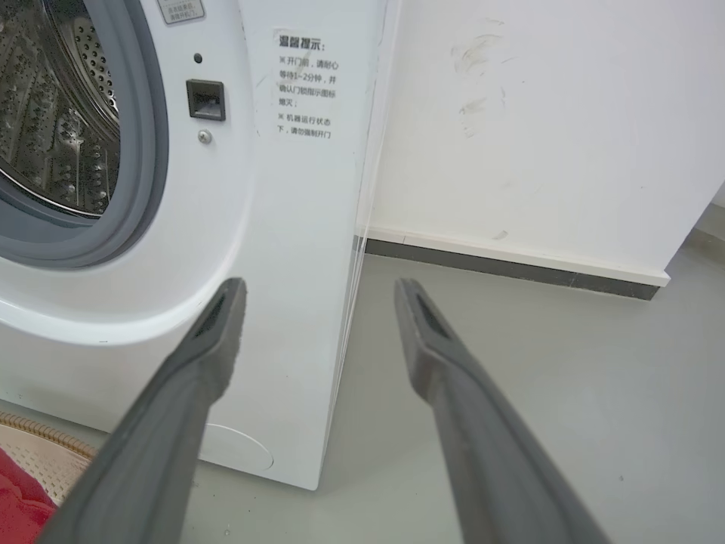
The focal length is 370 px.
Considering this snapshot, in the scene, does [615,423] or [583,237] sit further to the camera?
[583,237]

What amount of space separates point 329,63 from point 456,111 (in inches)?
25.46

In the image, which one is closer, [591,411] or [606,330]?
[591,411]

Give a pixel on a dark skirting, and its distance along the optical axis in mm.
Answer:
(510, 267), 934 mm

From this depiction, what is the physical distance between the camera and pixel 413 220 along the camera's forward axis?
2.963ft

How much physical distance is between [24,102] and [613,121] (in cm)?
100.9

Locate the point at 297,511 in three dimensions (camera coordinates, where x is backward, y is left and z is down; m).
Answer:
(-0.471, 0.083, 0.310)

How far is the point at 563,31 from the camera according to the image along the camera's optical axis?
0.654 meters

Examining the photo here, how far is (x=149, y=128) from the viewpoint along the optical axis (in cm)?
22.1

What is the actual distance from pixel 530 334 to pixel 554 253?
0.701 ft

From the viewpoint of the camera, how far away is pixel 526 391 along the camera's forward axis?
686mm

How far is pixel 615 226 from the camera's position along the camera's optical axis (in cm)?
84.2

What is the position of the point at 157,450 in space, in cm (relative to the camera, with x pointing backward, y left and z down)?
(-5.9, 3.5, 3.1)

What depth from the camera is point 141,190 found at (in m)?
0.249

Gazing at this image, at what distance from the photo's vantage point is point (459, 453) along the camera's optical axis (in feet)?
0.235

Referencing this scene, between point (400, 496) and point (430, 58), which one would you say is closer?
point (400, 496)

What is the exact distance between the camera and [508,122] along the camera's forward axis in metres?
0.751

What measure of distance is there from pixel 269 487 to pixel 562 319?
68.7 centimetres
